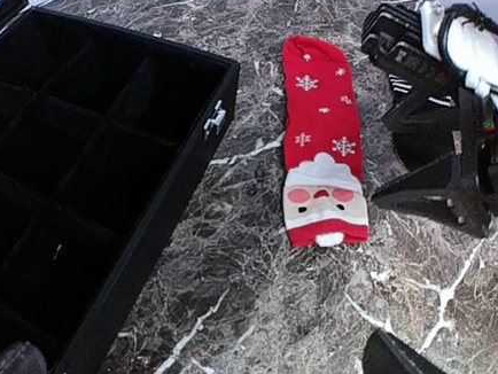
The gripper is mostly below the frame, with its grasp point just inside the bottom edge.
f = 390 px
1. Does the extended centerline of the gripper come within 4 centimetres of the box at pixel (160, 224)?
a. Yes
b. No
b
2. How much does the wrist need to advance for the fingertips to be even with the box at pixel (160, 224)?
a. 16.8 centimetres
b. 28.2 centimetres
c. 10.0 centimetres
a
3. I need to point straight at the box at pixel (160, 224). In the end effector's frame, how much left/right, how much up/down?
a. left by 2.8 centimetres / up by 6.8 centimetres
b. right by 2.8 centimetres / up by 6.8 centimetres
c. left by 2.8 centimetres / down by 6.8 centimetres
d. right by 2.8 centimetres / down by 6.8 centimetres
c
